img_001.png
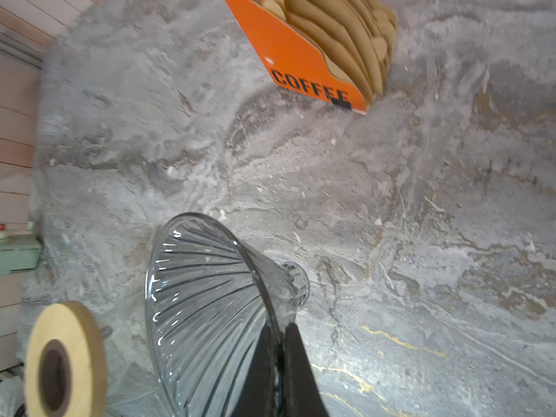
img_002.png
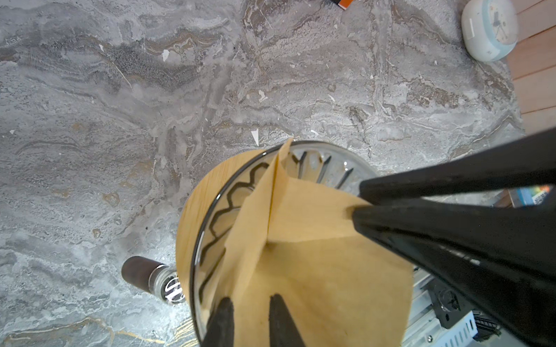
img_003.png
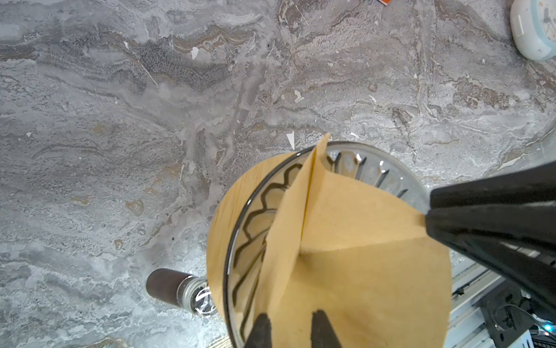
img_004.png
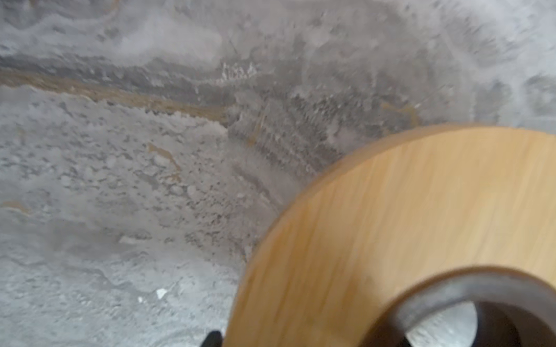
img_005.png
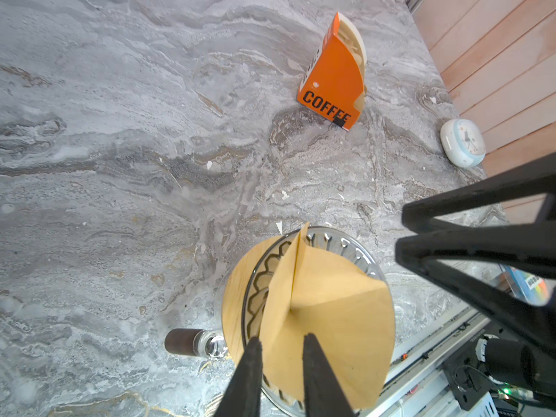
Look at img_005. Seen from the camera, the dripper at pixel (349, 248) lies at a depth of 17.3 cm.
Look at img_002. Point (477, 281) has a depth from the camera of 9.9 cm.
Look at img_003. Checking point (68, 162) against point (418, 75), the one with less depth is point (68, 162).
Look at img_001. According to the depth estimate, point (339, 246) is 22.7 cm from the camera.
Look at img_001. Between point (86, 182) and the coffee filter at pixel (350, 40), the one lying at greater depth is point (86, 182).
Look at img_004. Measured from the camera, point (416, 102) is 13.2 cm away.
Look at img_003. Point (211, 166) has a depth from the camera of 27.5 cm.
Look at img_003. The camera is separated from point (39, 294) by 22.9 cm.
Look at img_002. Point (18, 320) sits 18.3 cm from the camera.
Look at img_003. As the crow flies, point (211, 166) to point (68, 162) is 12.1 cm.
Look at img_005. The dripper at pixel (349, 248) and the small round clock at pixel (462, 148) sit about 48.4 cm from each other.
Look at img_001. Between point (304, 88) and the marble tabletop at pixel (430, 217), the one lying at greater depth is point (304, 88).
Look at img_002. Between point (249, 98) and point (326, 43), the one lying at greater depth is point (326, 43).
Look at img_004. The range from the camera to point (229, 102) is 12.8 cm.
